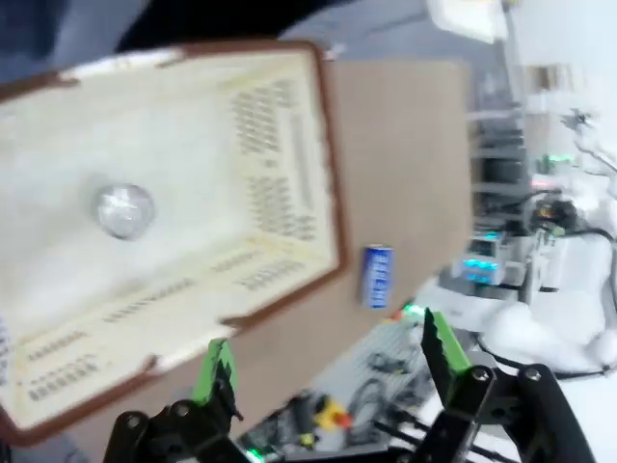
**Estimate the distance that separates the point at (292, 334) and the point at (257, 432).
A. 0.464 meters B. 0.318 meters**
B. 0.318 meters

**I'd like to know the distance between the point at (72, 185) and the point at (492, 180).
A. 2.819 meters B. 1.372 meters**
A. 2.819 meters

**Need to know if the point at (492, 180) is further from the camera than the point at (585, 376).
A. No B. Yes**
B. Yes

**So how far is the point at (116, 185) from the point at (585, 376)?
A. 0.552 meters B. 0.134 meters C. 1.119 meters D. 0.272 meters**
C. 1.119 meters

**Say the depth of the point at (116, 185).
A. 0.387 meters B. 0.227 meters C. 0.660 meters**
A. 0.387 meters

